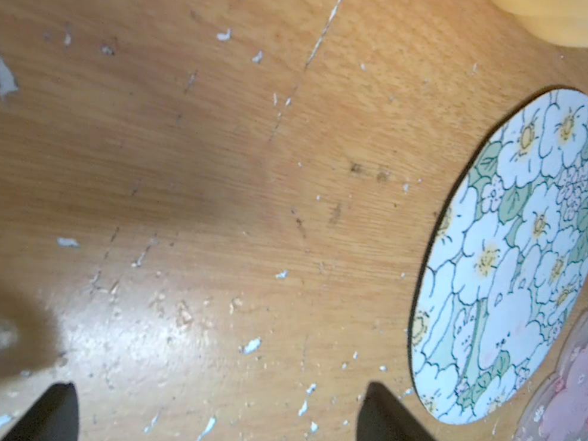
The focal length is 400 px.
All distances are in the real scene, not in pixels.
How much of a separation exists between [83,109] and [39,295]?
0.045 m

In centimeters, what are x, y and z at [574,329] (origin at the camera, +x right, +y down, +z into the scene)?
(19.4, 7.0, 35.7)

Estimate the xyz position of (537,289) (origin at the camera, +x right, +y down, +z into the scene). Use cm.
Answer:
(14.1, 3.6, 29.0)

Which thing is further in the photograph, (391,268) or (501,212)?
(501,212)

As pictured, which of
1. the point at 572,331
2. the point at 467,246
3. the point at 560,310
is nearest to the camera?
the point at 467,246

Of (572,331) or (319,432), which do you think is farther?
(572,331)

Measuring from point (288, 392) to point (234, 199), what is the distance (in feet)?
0.270

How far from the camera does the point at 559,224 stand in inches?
11.02

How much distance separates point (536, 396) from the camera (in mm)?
347

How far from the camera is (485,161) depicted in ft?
0.671

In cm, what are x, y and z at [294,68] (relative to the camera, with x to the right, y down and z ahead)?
(-0.1, -4.3, 12.0)

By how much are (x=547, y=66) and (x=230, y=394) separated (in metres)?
0.200

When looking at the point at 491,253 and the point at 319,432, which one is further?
the point at 491,253

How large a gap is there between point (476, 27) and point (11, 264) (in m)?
0.179

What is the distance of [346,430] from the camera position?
201mm

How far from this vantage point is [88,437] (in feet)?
0.369

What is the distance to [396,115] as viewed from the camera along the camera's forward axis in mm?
156

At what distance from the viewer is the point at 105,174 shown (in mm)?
92

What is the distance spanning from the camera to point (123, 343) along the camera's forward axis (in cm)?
11.0

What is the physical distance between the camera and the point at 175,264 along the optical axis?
0.373ft

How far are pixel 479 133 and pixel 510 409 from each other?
0.692 feet

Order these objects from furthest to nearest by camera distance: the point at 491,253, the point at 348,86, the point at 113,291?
the point at 491,253
the point at 348,86
the point at 113,291

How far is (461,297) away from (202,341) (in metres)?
0.148
